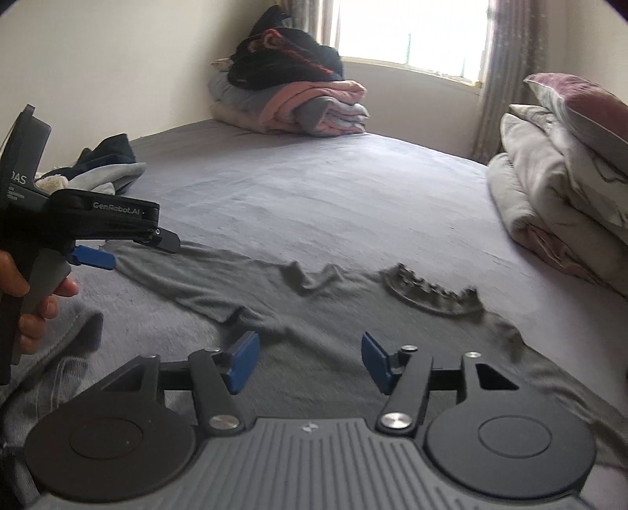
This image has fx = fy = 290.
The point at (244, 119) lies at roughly 1.20 metres from the camera.
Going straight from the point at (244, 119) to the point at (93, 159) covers 0.75 metres.
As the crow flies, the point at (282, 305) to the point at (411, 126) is 2.34 metres.
